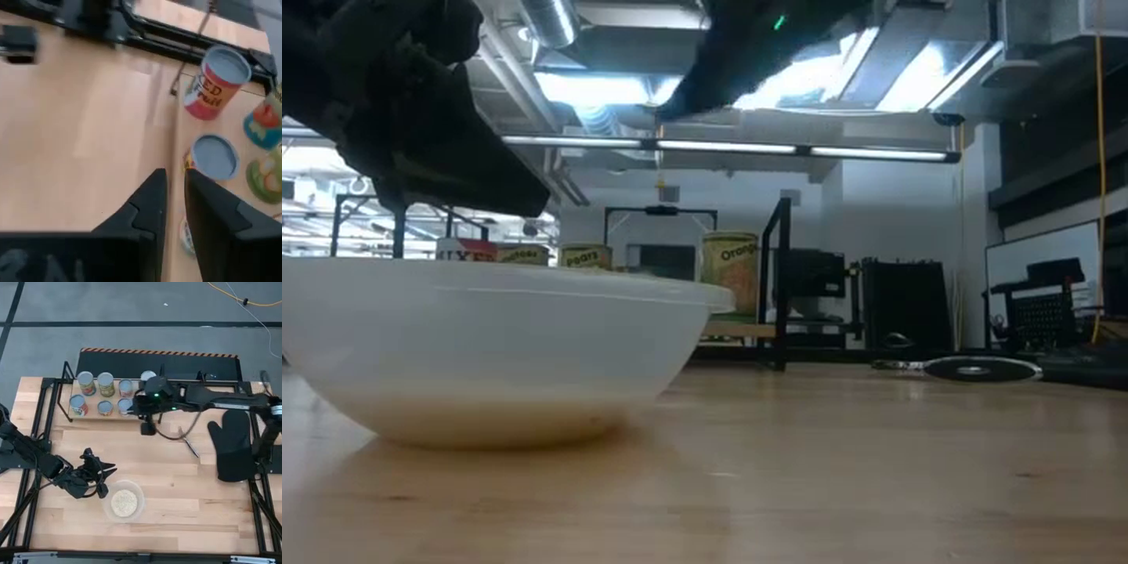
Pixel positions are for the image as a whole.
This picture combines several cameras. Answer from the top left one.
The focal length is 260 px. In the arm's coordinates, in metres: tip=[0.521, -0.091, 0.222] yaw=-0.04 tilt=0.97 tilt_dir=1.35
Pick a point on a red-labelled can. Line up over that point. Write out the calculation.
Red-labelled can: pixel (216, 82)
Where the gripper would land: (111, 263)
Gap right in the image: about 0.098 m
Gap up in the image: about 0.194 m
Image right, in the arm's axes = (cos(yaw), sin(yaw)) = (cos(-0.04), sin(-0.04)) = (0.999, -0.040)
Image up, in the arm's axes = (-sin(yaw), cos(yaw)) = (0.040, 0.999)
Move = gap right * image right + gap up * image up = 0.098 * (0.999, -0.040) + 0.194 * (0.040, 0.999) = (0.106, 0.190) m
Goal = tip + move = (0.521, -0.091) + (0.106, 0.190) = (0.627, 0.099) m
Distance to move = sqrt(0.106^2 + 0.190^2) = 0.218 m
Lined up before moving (within 0.02 m)? 0.218 >= 0.02, so no
